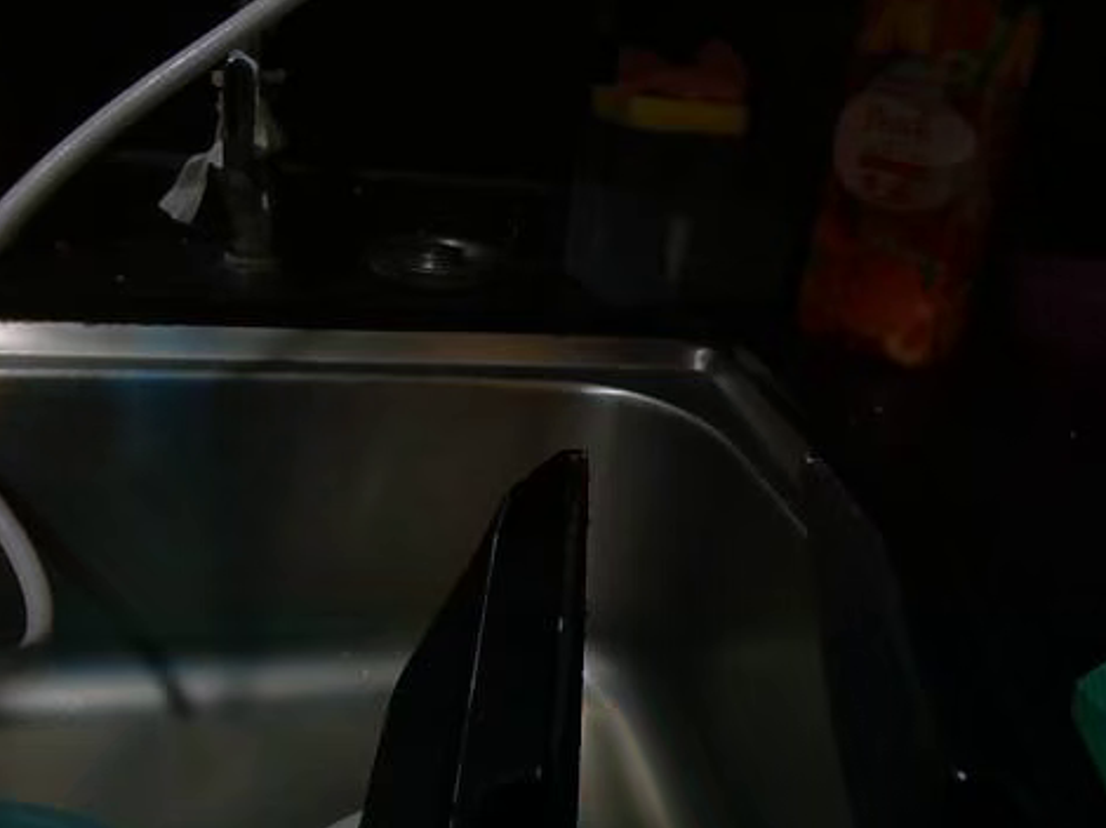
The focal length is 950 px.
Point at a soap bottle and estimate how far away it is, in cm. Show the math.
Location: (944, 50)
Edges: (852, 64), (1016, 108)
Size in the image = sqrt((1016 - 852)^2 + (108 - 64)^2) = 170 px
Physical size ≈ 8.6 cm
Distance from the camera = focal length * physical size / size in the image = 950 * 8.6 / 170 = 48.1 cm
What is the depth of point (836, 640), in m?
0.09
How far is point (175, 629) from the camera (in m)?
0.51
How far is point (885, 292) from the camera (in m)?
0.51
